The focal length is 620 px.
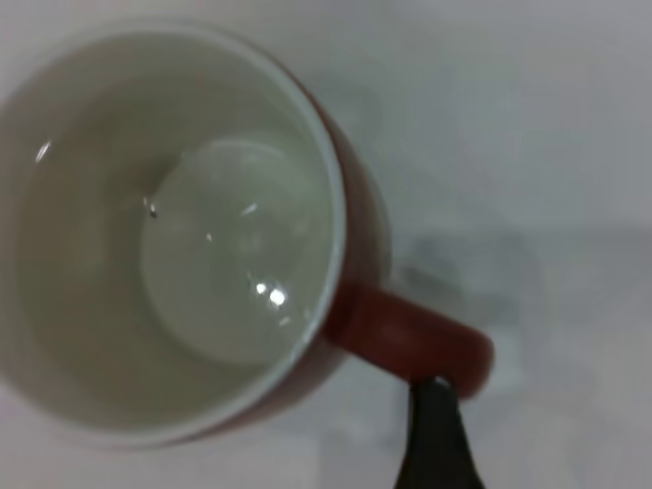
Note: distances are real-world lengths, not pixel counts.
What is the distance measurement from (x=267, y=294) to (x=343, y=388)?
35 mm

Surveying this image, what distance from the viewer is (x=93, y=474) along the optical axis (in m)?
0.185

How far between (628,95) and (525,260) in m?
0.058

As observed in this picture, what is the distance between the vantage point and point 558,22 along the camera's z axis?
0.615 feet

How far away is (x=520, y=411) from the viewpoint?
0.582ft

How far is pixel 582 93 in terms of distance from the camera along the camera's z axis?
0.185 metres

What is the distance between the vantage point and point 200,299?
0.603 feet

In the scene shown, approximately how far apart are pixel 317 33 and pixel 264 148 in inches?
1.63

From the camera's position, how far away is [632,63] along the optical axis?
185mm

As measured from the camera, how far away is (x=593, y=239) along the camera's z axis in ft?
0.592

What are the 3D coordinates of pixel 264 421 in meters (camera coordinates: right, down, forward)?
(-0.017, 0.051, 0.183)

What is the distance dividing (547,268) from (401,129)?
0.194ft

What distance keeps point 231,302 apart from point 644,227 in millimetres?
121

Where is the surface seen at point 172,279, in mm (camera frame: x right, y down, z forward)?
(-44, 9, 185)

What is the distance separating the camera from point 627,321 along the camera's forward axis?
17.8 centimetres

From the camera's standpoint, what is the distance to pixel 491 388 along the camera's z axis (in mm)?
179

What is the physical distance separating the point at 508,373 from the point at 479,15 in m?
0.107

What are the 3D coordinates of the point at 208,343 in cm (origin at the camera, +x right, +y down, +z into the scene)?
(-3.3, 2.7, 18.1)
